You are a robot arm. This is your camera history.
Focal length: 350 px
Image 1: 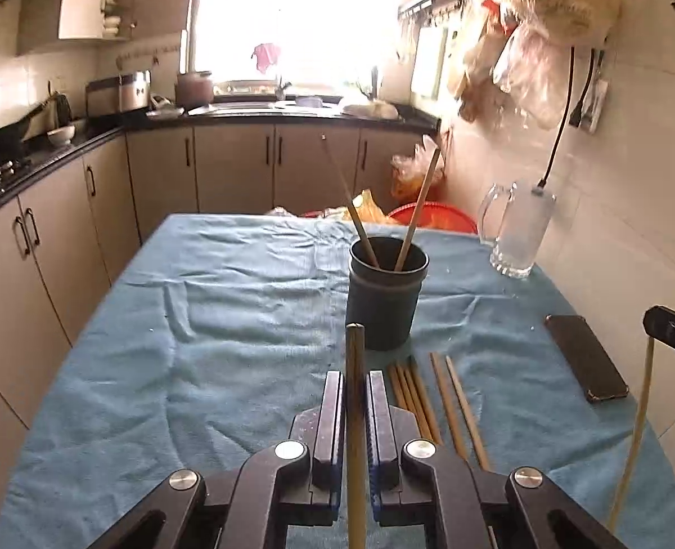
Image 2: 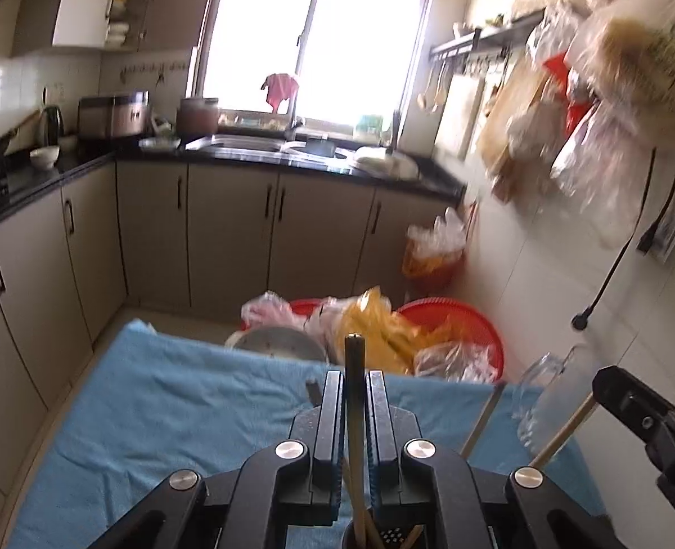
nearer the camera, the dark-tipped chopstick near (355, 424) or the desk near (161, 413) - the dark-tipped chopstick
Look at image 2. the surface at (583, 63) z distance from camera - 0.35 m
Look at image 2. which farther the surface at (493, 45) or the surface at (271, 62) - the surface at (271, 62)
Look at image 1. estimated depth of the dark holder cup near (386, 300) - 0.34 m
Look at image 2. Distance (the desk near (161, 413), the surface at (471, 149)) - 1.34 m
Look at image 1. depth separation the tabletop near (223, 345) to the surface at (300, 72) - 1.46 m
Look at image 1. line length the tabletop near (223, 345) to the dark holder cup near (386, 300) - 0.18 m
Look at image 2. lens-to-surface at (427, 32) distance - 1.41 m
